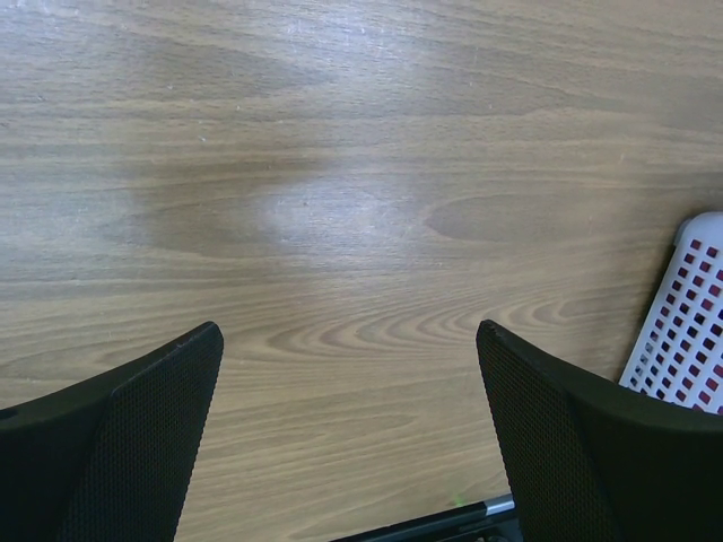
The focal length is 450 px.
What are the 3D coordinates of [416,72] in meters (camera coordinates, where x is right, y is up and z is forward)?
(0.024, 0.093, 0.205)

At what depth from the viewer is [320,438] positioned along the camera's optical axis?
11.18 inches

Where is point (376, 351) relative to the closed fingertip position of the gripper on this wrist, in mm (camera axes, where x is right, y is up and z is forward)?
(13, -28, 120)

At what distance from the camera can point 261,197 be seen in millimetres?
205

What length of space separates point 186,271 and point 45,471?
14.7 cm

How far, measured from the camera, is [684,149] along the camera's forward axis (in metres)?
0.285

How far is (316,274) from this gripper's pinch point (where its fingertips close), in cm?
8.7

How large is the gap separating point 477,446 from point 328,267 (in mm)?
209

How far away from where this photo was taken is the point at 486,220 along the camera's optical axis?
25.5 centimetres

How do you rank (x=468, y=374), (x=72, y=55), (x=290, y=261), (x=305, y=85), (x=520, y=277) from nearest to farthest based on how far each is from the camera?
(x=72, y=55) < (x=305, y=85) < (x=290, y=261) < (x=520, y=277) < (x=468, y=374)

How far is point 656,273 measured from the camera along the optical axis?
330 mm

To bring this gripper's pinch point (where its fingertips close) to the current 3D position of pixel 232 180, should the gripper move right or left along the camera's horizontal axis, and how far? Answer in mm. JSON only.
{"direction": "left", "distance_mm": 53}

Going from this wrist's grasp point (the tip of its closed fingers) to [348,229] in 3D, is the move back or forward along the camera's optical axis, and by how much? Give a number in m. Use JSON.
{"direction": "forward", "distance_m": 0.078}

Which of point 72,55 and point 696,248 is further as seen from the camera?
point 696,248

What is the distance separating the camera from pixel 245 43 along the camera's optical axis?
17.6 cm

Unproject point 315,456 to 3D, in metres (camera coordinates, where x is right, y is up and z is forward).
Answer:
(-0.032, -0.120, 0.290)

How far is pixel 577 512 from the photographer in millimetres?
80

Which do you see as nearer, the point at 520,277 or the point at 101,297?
the point at 101,297

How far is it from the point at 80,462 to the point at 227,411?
182 mm

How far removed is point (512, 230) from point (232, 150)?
165 mm

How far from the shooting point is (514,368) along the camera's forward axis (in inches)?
4.43

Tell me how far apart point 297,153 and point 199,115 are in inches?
1.73

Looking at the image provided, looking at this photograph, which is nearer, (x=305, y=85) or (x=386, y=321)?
(x=305, y=85)

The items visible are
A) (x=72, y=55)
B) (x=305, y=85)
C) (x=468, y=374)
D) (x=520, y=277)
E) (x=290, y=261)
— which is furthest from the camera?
(x=468, y=374)

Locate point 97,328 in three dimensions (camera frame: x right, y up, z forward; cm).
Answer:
(-12.4, -2.5, 20.5)

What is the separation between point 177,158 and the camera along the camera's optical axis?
0.610 ft

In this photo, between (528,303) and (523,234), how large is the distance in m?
0.053
